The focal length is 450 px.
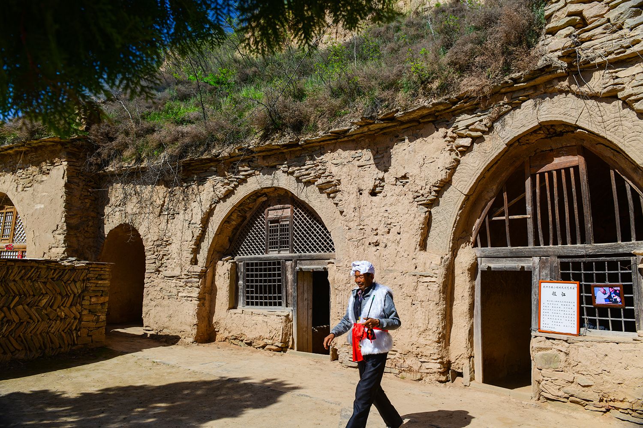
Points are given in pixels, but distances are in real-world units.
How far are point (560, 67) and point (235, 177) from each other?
6.09 meters

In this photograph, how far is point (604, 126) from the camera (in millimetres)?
5254

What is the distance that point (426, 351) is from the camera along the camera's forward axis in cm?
645

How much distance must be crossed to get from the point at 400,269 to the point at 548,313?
2.11 metres

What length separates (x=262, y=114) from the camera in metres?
8.91

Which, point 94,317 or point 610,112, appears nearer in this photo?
point 610,112

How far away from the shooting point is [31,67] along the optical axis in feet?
7.87

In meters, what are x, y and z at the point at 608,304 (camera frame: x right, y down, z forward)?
(3.36, 1.06, 5.23)

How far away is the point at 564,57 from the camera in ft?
18.0

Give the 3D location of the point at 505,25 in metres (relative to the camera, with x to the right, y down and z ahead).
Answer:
(2.62, -2.69, 6.36)

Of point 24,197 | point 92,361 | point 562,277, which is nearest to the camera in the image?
point 562,277

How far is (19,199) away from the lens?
11.3 meters

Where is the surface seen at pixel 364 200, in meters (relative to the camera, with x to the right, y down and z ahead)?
(0.71, -0.23, 7.45)

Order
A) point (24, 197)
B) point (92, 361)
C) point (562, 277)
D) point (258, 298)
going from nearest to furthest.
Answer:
point (562, 277), point (92, 361), point (258, 298), point (24, 197)

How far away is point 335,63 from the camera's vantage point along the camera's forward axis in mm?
9484

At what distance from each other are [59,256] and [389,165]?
26.3 feet

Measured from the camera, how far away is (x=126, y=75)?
277cm

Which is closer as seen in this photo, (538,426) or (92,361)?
(538,426)

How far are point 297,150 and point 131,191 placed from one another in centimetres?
458

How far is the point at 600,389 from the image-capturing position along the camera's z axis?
16.4ft

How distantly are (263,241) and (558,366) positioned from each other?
580 centimetres

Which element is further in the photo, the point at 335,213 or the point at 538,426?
the point at 335,213

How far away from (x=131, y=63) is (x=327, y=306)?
948 cm
